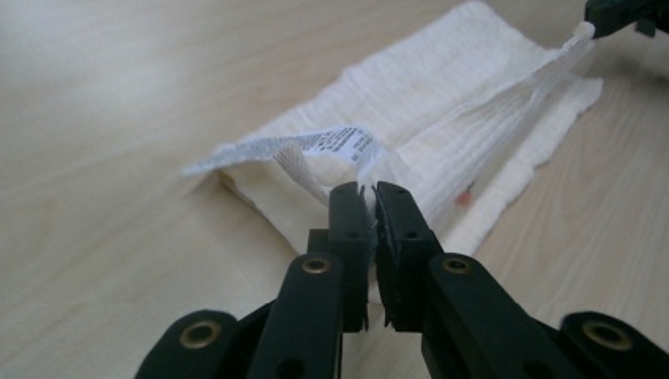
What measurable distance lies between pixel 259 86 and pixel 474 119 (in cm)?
13.5

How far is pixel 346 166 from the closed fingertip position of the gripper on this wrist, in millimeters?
22

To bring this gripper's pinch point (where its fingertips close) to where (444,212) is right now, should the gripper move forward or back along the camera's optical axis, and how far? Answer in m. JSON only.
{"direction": "forward", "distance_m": 0.066}

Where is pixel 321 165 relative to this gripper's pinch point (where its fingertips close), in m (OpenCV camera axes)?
(-0.015, -0.017, 0.017)

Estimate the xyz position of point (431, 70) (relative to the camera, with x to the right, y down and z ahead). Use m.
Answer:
(0.071, -0.088, 0.251)

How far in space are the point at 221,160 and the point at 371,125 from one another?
0.302ft

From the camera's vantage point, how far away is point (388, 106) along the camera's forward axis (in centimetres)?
22.0

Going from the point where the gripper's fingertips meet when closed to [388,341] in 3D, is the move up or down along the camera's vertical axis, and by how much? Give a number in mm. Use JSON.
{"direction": "down", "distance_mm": 54}

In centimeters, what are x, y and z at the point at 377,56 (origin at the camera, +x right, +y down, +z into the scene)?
(3.2, -9.8, 25.1)

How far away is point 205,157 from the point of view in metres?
0.176

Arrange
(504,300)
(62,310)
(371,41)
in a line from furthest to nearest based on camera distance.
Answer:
(371,41) > (62,310) > (504,300)

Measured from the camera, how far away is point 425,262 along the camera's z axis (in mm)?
76

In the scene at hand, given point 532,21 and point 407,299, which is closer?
point 407,299

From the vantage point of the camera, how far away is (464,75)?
0.837ft

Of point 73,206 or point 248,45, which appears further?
point 248,45

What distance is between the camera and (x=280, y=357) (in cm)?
4.9

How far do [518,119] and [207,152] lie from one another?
193 mm

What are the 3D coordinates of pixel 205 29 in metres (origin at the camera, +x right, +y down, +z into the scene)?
(-0.091, -0.114, 0.241)

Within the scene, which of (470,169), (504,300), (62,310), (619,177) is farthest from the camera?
(619,177)

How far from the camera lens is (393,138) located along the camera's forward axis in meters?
0.203

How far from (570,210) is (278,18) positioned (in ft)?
0.793

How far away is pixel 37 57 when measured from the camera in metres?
0.197

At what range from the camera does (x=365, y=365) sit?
13.2cm

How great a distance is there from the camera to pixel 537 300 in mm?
160

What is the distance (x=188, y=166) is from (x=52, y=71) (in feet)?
0.348

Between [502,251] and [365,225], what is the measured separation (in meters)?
0.121

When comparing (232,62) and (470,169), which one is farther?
(232,62)
